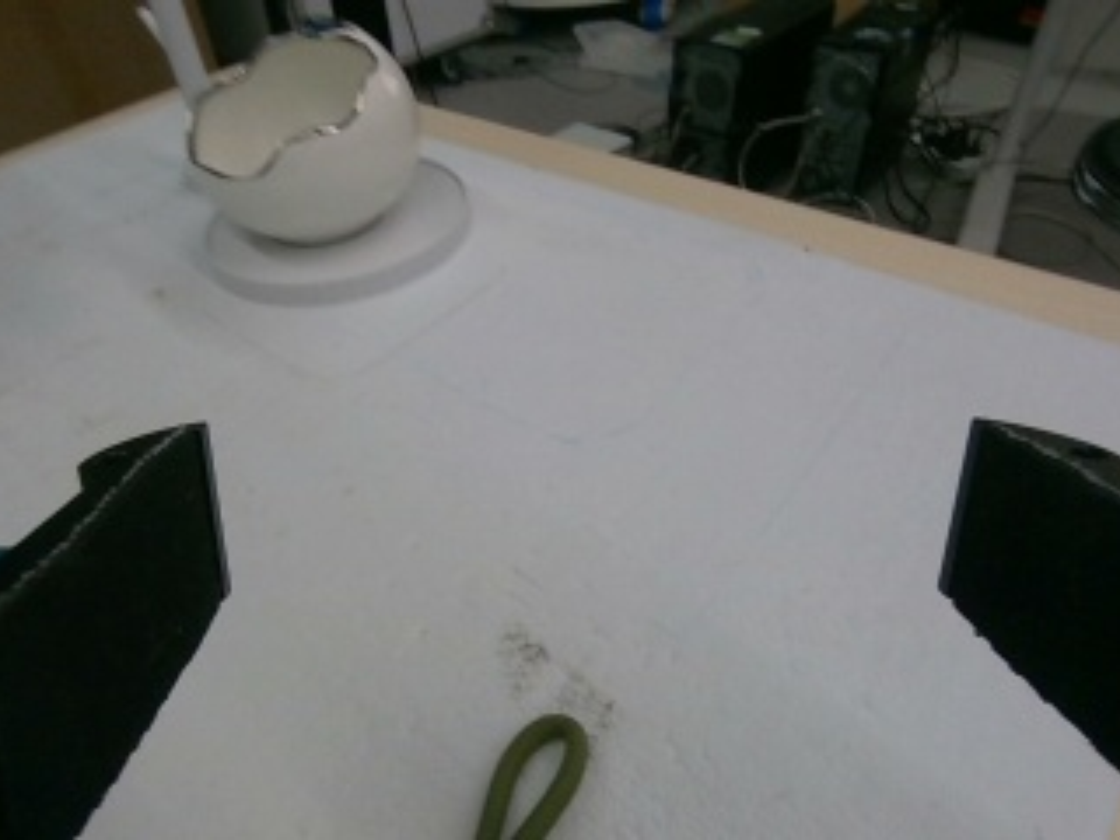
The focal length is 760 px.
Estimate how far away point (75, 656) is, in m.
0.063
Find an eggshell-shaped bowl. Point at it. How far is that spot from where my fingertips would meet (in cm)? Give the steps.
Where the fingertips would meet: pixel (559, 477), depth ~ 11.2 cm
Eggshell-shaped bowl: pixel (302, 141), depth ~ 38.4 cm
Forward = object depth - fingertip depth = 38.4 - 11.2 = 27.2 cm
Right of the fingertips ~ -10.8 cm
Down from the fingertips ~ -15.0 cm
Straight-line distance = sqrt(forward**2 + right**2 + down**2) = sqrt(27.2**2 + (-10.8)**2 + (-15.0)**2) = 32.9 cm
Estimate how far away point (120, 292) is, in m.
0.460
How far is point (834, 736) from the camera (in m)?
0.225
